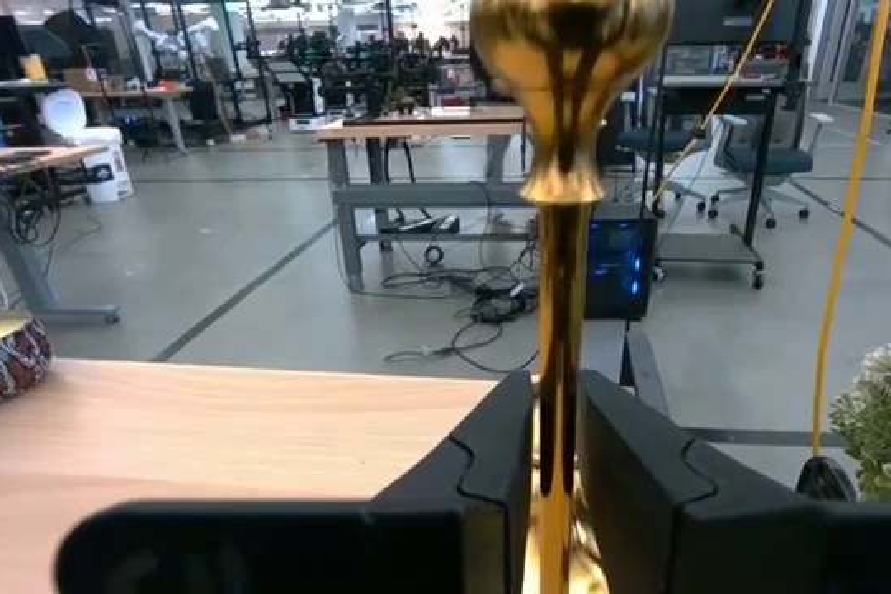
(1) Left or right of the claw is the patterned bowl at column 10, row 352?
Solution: left
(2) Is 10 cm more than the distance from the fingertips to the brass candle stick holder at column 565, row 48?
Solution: yes
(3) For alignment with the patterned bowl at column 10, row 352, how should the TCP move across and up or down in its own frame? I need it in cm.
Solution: left: 26.6 cm, then down: 6.6 cm
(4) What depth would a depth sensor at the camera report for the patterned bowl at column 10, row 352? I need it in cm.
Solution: about 27.6 cm
